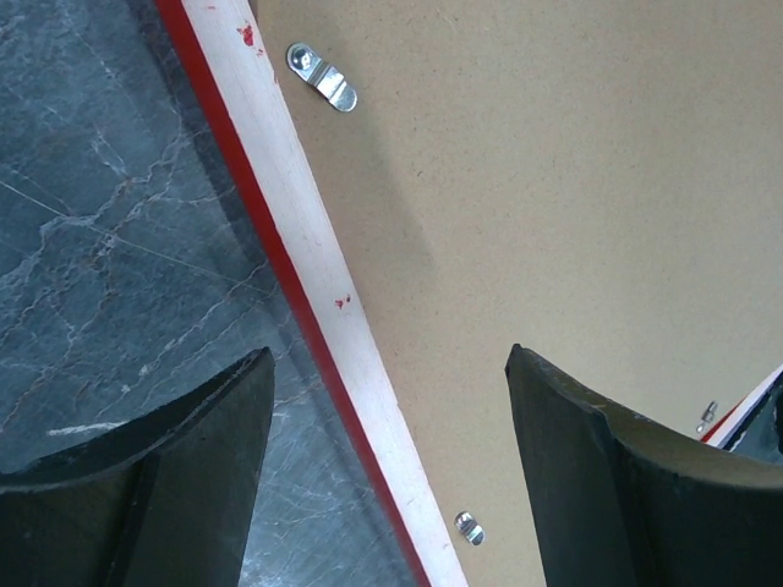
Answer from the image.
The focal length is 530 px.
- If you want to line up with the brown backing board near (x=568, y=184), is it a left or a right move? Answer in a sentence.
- The side of the gripper that the brown backing board near (x=568, y=184) is on is the right.
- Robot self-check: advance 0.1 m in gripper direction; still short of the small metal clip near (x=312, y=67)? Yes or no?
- no
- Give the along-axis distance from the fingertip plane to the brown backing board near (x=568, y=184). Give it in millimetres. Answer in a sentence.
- Projected onto the approach axis, the distance from the fingertips to the brown backing board near (x=568, y=184) comes to 88 mm.
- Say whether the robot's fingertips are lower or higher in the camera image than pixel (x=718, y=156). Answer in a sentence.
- The robot's fingertips are lower in the camera image.
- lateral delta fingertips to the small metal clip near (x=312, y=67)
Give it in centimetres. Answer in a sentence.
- I need to move sideways to line up with the small metal clip near (x=312, y=67), and the move is 2.1 cm left.
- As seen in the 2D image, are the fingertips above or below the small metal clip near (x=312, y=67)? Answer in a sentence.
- In the 2D image, the fingertips are below the small metal clip near (x=312, y=67).
